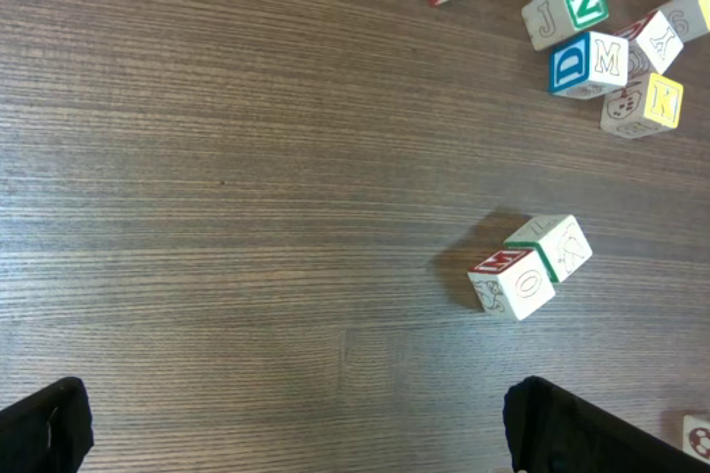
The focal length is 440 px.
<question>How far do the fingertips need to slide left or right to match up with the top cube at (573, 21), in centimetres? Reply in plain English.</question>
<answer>Laterally, the top cube at (573, 21) lies away from the gripper tips by 15.8 cm right.</answer>
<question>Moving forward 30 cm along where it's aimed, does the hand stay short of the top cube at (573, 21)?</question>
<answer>no</answer>
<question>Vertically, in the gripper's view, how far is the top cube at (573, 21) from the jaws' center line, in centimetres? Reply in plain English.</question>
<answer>Looking through the wrist camera, the vertical separation between the gripper's forward line and the top cube at (573, 21) is 7.8 cm up.</answer>
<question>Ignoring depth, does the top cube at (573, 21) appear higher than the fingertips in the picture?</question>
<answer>Yes.</answer>
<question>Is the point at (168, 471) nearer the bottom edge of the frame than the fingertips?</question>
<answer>Yes.</answer>
